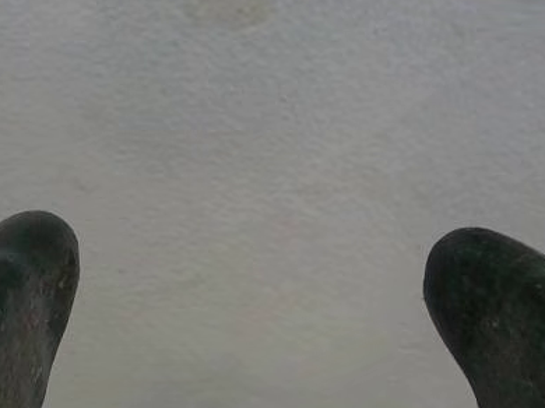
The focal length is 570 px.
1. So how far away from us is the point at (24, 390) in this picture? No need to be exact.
The distance between the lens and the point at (24, 390) is 0.08 m.
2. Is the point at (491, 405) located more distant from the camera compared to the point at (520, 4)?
no
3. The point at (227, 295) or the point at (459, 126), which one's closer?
Measured from the camera, the closer of the point at (459, 126) and the point at (227, 295) is the point at (459, 126).
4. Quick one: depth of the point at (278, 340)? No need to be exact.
From the lens, the point at (278, 340) is about 0.34 m away.
